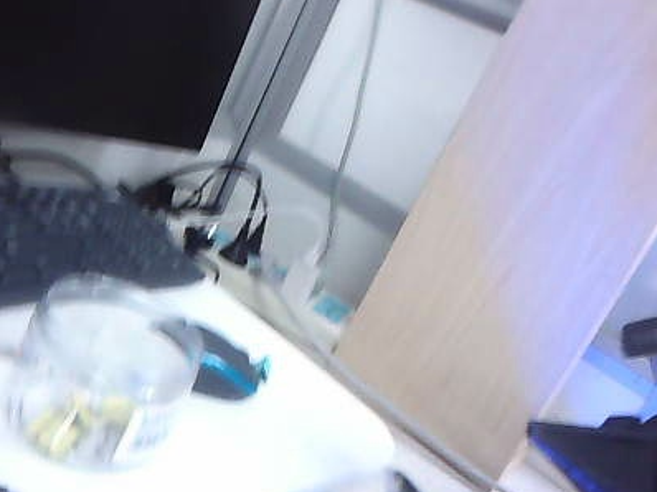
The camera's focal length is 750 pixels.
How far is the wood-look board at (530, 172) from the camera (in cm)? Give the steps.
Real size: about 20.2 cm
Edges: (454, 131), (653, 238)
Size in the image = sqrt((653 - 454)^2 + (238 - 131)^2) = 226 px
Depth = focal length * real size / size in the image = 750 * 20.2 / 226 = 67.0 cm
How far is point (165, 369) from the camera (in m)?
0.418
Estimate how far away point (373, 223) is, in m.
0.892
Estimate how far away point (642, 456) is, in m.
0.418
